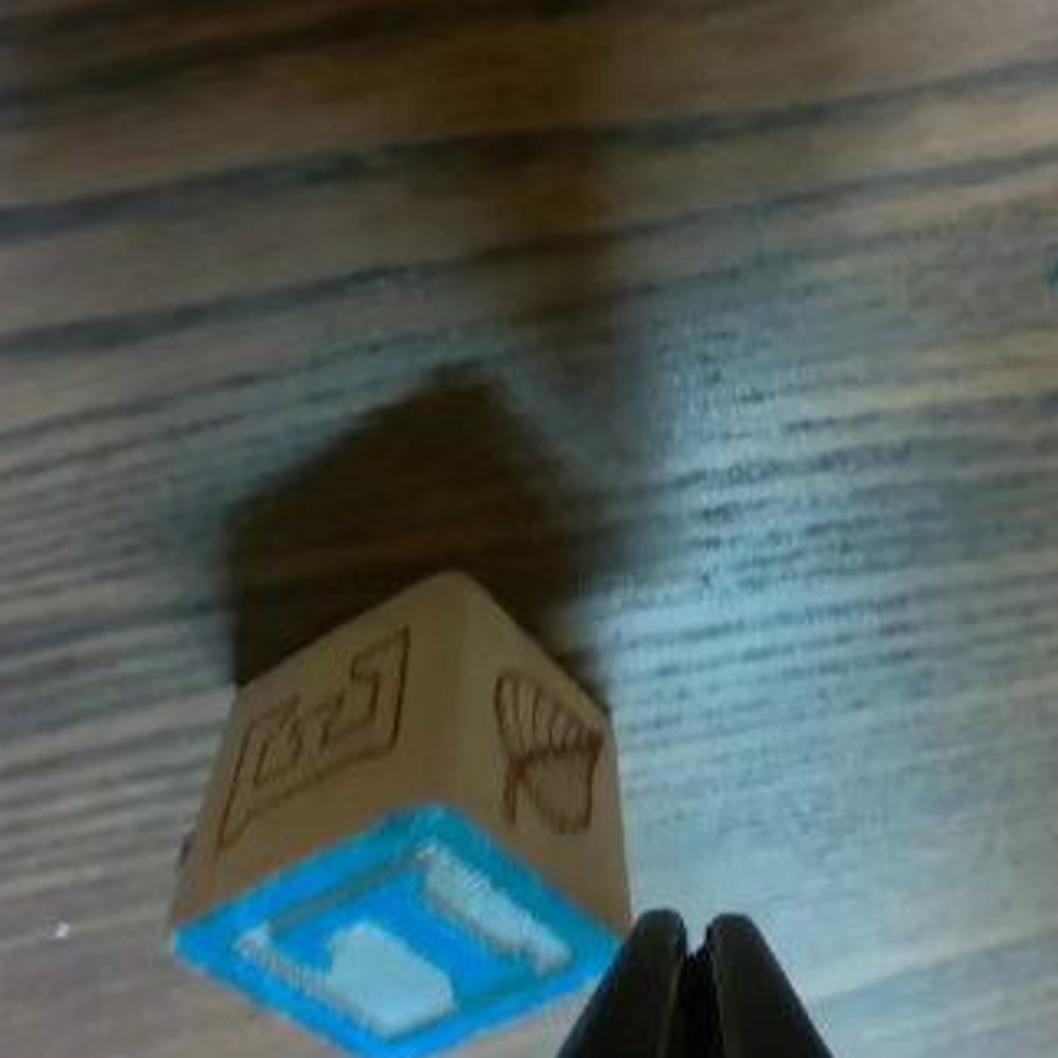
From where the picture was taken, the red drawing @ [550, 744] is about 11 cm away.
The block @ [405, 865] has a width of 5 cm.
